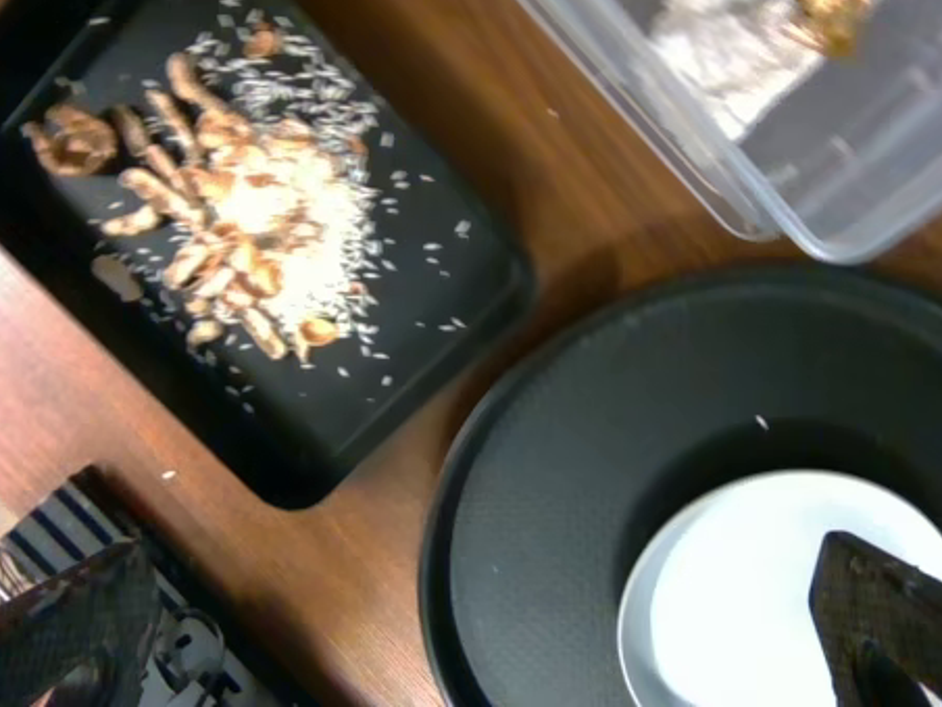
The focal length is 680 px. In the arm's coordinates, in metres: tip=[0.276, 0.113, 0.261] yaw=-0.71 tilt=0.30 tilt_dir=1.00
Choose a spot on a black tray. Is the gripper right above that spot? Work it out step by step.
Black tray: at (88, 28)
Where the gripper would land: (511, 324)
Gap right in the picture ≈ -0.219 m
Gap up in the picture ≈ 0.148 m
Picture right, in the arm's axes = (cos(yaw), sin(yaw)) = (cos(-0.71), sin(-0.71)) = (0.758, -0.652)
Picture up, in the arm's axes = (-sin(yaw), cos(yaw)) = (0.652, 0.758)
Move = gap right × picture right + gap up × picture up = -0.219 × (0.758, -0.652) + 0.148 × (0.652, 0.758) = (-0.070, 0.255) m
New position = tip + move = (0.276, 0.113) + (-0.070, 0.255) = (0.206, 0.368) m
Length of the move = √((-0.070)² + 0.255²) = 0.264 m
Lined up (within 0.02 m)? 0.264 ≥ 0.02, so no
